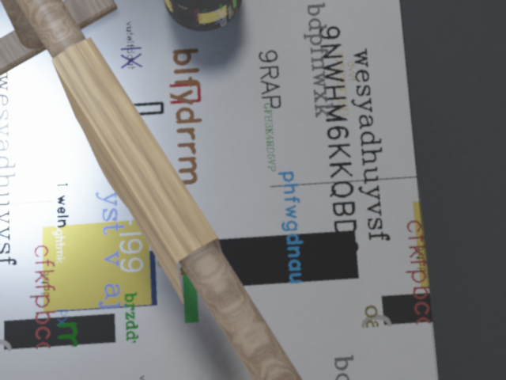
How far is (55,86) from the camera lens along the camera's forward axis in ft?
4.374

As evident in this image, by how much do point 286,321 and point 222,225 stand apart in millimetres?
104

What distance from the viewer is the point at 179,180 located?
3.211 ft

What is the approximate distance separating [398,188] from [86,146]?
0.284 m

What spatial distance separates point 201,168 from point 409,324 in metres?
0.232

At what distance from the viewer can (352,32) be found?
133.9cm

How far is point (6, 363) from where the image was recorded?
126.0cm

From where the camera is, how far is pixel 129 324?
126.7 centimetres

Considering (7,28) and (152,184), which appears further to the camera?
(7,28)

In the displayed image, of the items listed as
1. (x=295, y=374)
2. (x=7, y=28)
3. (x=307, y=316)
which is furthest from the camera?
(x=7, y=28)

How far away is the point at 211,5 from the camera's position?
1.286m

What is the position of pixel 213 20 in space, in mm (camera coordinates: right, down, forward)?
(-36, -154, 1318)

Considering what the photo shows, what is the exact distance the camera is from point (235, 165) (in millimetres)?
1306

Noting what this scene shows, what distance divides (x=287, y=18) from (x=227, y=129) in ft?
0.398

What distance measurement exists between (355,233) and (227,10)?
0.763 feet

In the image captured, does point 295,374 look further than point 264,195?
No

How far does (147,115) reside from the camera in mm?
1322

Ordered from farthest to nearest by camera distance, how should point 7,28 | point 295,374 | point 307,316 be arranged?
point 7,28
point 307,316
point 295,374

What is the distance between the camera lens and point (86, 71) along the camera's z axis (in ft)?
3.283

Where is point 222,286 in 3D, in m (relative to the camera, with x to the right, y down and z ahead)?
(-0.020, 0.064, 0.957)

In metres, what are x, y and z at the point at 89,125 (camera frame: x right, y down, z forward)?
(-0.113, -0.045, 1.005)

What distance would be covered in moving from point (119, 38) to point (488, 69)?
856mm
